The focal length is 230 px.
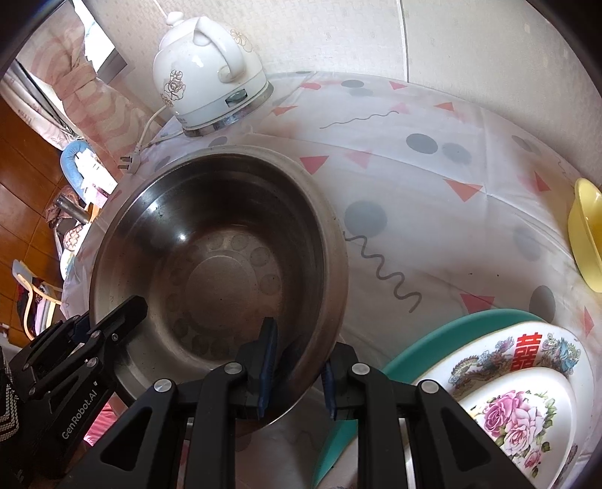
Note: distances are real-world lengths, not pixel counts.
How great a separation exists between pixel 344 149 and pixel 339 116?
0.06 meters

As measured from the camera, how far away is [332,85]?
241 millimetres

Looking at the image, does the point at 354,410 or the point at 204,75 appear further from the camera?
the point at 204,75

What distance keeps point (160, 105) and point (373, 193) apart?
0.67 meters

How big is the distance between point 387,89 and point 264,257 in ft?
0.87

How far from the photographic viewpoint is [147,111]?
1.416 feet

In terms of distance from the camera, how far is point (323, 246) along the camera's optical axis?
0.10 meters

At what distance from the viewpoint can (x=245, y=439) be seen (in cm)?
11.6

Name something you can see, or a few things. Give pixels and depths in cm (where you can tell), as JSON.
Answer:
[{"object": "teal plate", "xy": [435, 334], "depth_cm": 10.4}, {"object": "floral plate", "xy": [519, 395]}, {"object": "yellow bowl", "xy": [587, 233]}]

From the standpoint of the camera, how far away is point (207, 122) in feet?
0.84

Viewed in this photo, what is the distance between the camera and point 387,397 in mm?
61

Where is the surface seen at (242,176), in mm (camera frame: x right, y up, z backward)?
(-34, 54, -136)

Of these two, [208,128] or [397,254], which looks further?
[208,128]

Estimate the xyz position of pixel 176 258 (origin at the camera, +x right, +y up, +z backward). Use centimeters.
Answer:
(-9.3, 0.3, -16.3)

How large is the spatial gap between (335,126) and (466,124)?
0.495 ft

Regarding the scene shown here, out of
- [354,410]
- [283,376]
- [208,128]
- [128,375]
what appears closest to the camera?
[354,410]

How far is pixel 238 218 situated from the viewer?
0.16m

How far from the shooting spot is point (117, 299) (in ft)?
0.44
